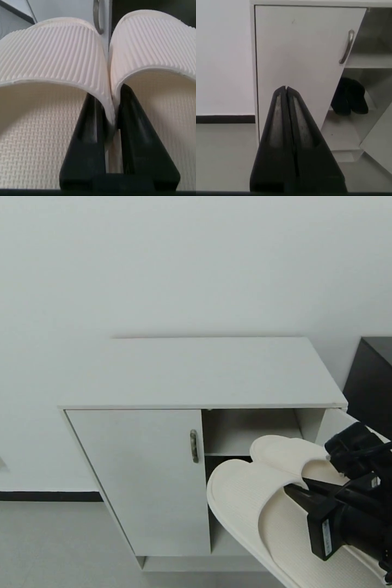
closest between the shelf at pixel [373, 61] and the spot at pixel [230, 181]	shelf at pixel [373, 61]
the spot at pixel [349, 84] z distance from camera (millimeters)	813
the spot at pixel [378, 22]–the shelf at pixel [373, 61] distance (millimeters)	211
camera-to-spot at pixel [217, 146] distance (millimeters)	901
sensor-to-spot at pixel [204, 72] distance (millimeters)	752
